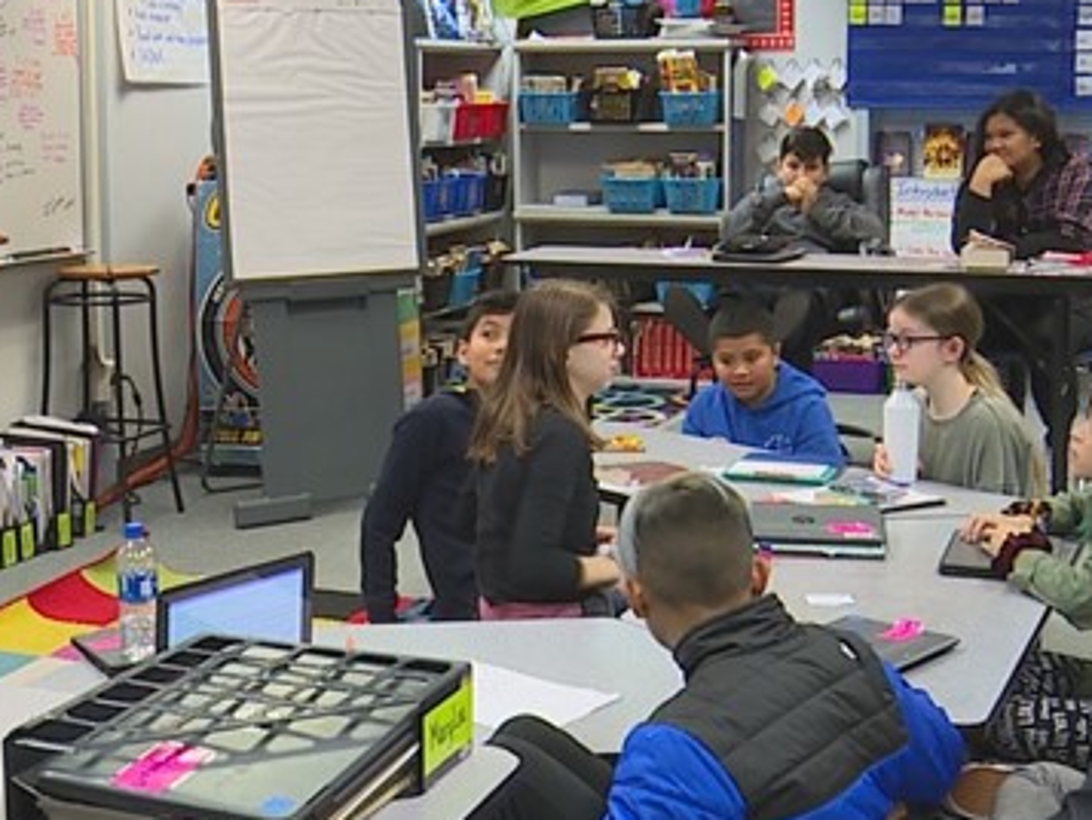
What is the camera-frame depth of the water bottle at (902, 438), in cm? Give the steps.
Edges: (904, 383), (898, 482)
Real size across the view ~ 18.7 cm
Size in pixels = sqrt((904 - 898)**2 + (482 - 383)**2) = 99 px
Focal length ~ 1930 px
Distance = focal length * real size / size in pixels = 1930 * 18.7 / 99 = 364.6 cm
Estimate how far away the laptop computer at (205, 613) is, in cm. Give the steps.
Edges: (73, 641), (313, 602)
Real size across the view ~ 30.6 cm
Size in pixels = sqrt((313 - 73)**2 + (641 - 602)**2) = 243 px
Distance = focal length * real size / size in pixels = 1930 * 30.6 / 243 = 243.0 cm
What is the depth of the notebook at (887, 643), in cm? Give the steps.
Edges: (829, 622), (959, 643)
Real size across the view ~ 17.2 cm
Size in pixels = sqrt((959 - 829)**2 + (643 - 622)**2) = 132 px
Distance = focal length * real size / size in pixels = 1930 * 17.2 / 132 = 251.5 cm
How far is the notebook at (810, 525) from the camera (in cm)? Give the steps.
Edges: (752, 525), (886, 530)
Real size across the view ~ 21.6 cm
Size in pixels = sqrt((886 - 752)**2 + (530 - 525)**2) = 134 px
Distance = focal length * real size / size in pixels = 1930 * 21.6 / 134 = 311.1 cm
